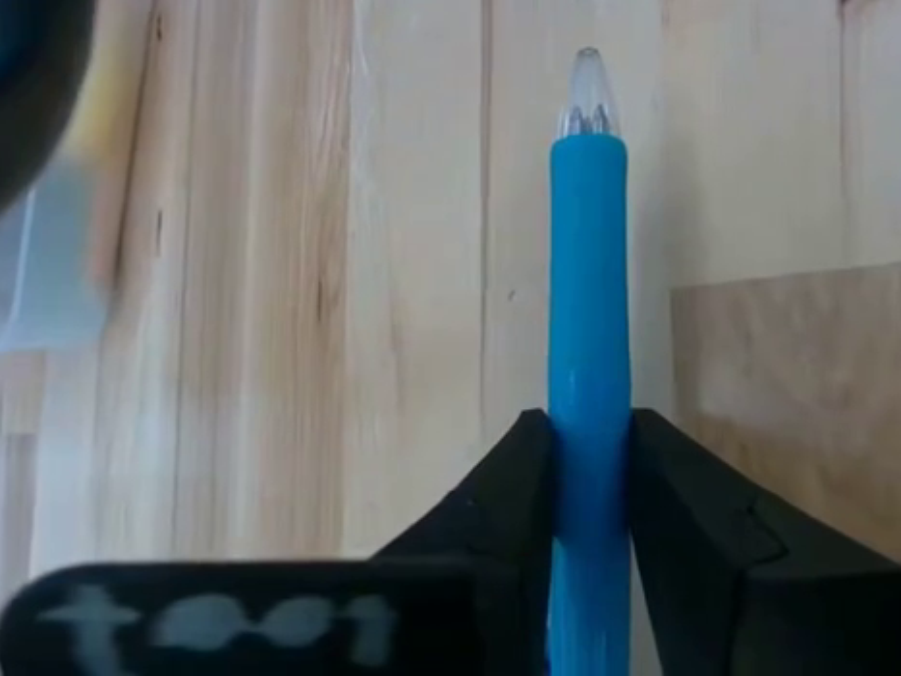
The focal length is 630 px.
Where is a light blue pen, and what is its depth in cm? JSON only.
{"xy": [589, 346], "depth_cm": 9.6}
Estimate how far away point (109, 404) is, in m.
0.22
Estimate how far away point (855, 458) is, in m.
0.10
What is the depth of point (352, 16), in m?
0.17
